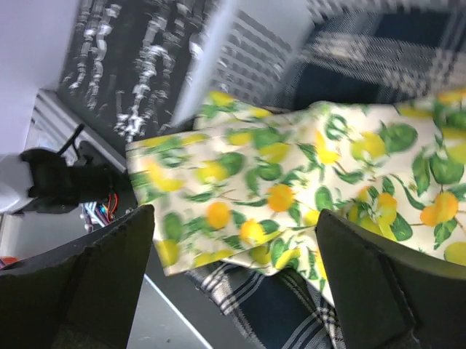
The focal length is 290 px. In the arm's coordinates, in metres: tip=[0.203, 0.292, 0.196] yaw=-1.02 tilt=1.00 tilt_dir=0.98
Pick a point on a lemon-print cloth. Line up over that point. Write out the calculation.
Lemon-print cloth: at (291, 182)
Where the gripper would land: (297, 201)
Gap right in the image ≈ -0.004 m
Gap up in the image ≈ 0.016 m
Image right, in the arm's axes = (cos(yaw), sin(yaw)) = (cos(-1.02), sin(-1.02)) = (0.523, -0.852)
Image up, in the arm's axes = (-sin(yaw), cos(yaw)) = (0.852, 0.523)
Move = gap right × image right + gap up × image up = -0.004 × (0.523, -0.852) + 0.016 × (0.852, 0.523) = (0.012, 0.012) m
Goal = tip + move = (0.203, 0.292) + (0.012, 0.012) = (0.215, 0.304) m
Length of the move = √(0.012² + 0.012²) = 0.017 m
Already lined up (within 0.02 m)? 0.017 < 0.02, so yes
